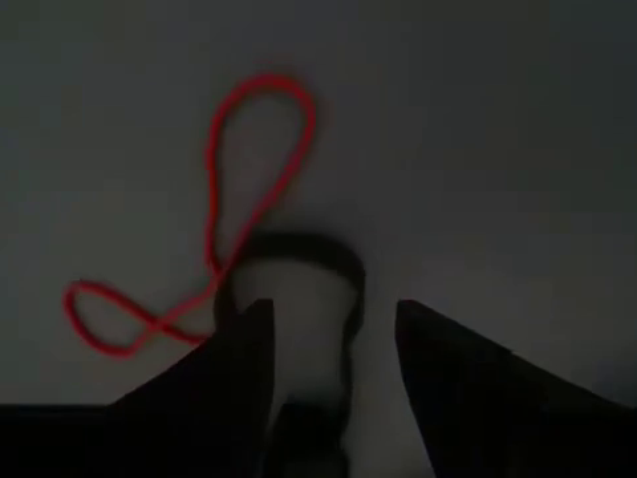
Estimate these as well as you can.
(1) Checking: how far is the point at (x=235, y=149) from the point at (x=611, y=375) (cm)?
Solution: 13.5 cm or so.
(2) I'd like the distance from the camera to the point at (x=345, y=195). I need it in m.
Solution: Roughly 0.123 m.
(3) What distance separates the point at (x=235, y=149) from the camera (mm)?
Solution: The depth is 121 mm.
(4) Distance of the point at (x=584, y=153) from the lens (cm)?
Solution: The camera is 10.8 cm from the point at (x=584, y=153).
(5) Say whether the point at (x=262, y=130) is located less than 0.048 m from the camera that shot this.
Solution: no
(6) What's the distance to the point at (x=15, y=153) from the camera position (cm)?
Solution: Approximately 13.3 cm.
